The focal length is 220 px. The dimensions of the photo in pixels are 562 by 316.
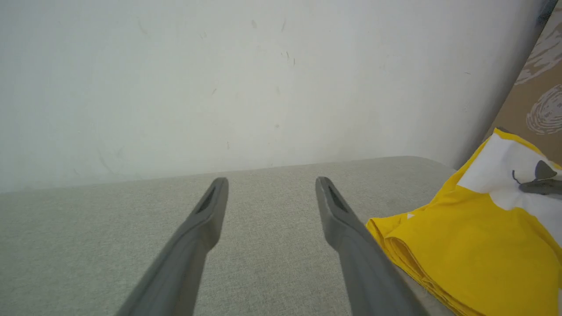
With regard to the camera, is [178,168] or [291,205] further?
[178,168]

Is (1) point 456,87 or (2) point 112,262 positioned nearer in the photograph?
(2) point 112,262

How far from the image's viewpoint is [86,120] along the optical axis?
0.41 meters

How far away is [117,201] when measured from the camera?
0.30 metres

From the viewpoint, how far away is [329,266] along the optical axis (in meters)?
0.22

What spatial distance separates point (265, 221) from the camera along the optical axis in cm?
26.8

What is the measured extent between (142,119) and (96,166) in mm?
150

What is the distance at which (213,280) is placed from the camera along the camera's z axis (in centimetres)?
19.7

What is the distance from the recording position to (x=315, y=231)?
25.9 cm

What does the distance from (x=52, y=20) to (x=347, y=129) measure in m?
0.67

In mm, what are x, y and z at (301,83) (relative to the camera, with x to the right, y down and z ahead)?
(55, -168, 523)

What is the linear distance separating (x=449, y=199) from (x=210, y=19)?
47.2 cm

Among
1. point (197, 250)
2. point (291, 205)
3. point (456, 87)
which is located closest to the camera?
point (197, 250)

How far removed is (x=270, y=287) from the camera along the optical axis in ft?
0.64

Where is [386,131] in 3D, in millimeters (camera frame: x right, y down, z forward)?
(351, -71, 706)

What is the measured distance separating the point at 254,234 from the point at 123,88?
37.6cm

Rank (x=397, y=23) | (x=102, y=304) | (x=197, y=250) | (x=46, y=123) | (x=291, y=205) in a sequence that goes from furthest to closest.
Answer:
(x=397, y=23) → (x=46, y=123) → (x=291, y=205) → (x=102, y=304) → (x=197, y=250)

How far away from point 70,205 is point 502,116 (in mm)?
1212

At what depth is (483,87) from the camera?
76.5cm

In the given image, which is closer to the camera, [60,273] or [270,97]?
[60,273]

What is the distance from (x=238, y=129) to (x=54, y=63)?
347 millimetres

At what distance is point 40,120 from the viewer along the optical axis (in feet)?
1.25

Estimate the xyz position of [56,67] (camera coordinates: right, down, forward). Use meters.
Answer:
(-0.381, -0.147, 0.353)
